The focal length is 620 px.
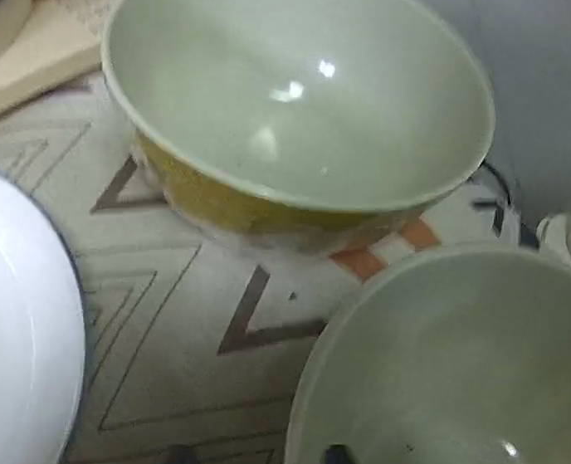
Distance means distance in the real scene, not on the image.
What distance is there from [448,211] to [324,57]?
0.300 feet

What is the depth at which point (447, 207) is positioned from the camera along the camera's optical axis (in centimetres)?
28.1

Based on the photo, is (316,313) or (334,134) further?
(334,134)

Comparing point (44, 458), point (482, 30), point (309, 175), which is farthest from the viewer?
point (482, 30)

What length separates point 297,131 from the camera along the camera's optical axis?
0.291 meters

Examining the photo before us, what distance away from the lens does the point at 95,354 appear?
0.206 m

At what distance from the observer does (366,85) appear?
28.0 centimetres

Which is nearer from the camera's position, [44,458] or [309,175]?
[44,458]

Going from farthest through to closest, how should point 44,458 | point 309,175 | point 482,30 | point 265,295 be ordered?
point 482,30
point 309,175
point 265,295
point 44,458

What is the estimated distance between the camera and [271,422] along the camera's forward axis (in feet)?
0.671

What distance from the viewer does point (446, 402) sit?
0.685 ft

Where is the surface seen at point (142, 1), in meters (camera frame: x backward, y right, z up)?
(-0.223, -0.054, 0.090)

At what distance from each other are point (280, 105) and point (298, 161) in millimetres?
36

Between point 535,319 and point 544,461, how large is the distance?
54 mm

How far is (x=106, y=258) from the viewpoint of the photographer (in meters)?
0.230

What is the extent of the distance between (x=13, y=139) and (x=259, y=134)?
4.39 inches

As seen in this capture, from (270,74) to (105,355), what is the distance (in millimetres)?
156

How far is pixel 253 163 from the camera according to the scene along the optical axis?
0.273m

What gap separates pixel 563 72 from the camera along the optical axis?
29.93 inches

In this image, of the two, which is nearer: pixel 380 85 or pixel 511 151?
pixel 380 85

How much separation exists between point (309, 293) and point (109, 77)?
111 mm

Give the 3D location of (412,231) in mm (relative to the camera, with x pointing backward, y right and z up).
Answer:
(-269, 56, 1)

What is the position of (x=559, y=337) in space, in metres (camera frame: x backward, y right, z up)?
(-0.196, 0.095, -0.034)
